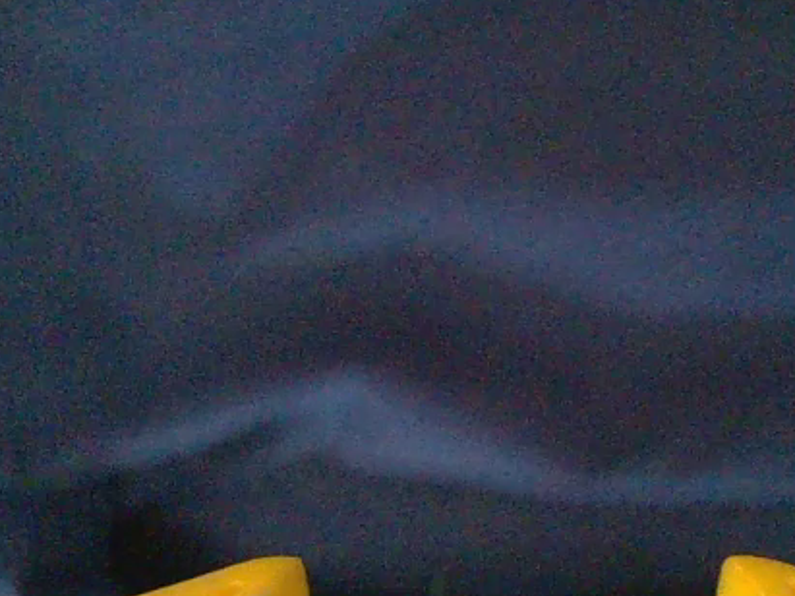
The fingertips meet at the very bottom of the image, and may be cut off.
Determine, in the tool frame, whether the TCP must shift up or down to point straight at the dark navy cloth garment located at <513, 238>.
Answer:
up
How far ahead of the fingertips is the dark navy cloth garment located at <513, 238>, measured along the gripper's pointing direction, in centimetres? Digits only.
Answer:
6.6
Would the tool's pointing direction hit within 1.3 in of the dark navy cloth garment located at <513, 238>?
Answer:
yes
